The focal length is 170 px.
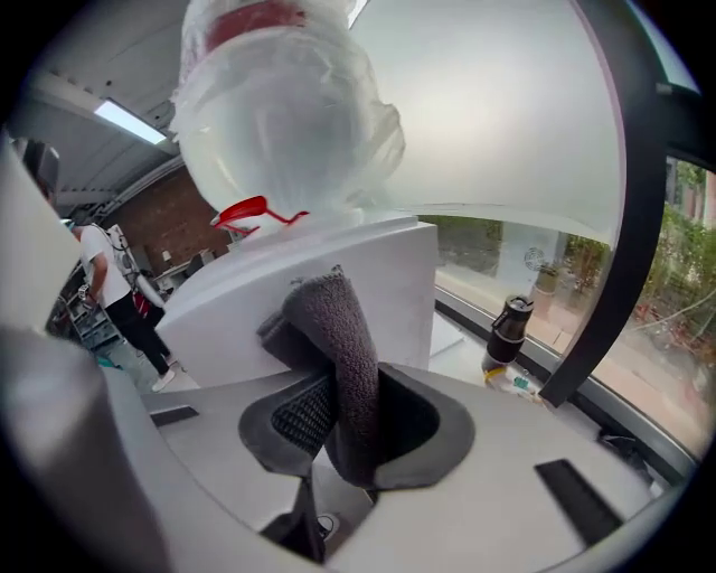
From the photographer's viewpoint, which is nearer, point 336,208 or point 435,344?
point 336,208

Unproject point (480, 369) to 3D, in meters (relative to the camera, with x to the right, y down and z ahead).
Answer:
(0.377, 0.273, 0.426)

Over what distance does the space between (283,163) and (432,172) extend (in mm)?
619

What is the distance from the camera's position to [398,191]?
74.7 centimetres

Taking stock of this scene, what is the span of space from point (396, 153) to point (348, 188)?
0.247 feet

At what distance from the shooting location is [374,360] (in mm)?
94

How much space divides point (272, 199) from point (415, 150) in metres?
0.685

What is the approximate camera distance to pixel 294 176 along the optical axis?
14.1cm

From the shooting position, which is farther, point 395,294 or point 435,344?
point 435,344

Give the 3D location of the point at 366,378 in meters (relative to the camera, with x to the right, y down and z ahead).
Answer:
(0.004, 0.056, 0.090)

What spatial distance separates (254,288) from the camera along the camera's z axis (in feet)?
0.366

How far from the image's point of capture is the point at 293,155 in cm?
12.6

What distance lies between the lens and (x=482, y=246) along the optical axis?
0.555 m

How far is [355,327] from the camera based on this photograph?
95 mm

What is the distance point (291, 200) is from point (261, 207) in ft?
0.108

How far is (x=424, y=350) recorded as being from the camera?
0.794ft

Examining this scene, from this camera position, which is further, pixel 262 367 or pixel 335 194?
pixel 335 194
